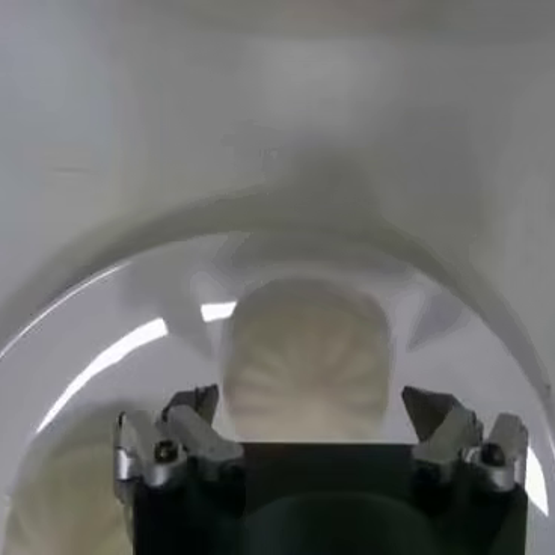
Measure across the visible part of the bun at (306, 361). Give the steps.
True size ~ 8.6 cm
Endpoints: (223, 361), (391, 361)
Size in the image = 391 - 223 = 168 px
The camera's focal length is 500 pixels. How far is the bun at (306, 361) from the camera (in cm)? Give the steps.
Depth = focal length * true size / size in the image = 500 * 8.6 / 168 = 25.6 cm
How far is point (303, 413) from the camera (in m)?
0.253
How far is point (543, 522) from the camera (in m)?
0.265
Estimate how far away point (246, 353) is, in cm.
24.8
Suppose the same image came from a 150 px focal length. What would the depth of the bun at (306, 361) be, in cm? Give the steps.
Depth = focal length * true size / size in the image = 150 * 8.6 / 168 = 7.7 cm
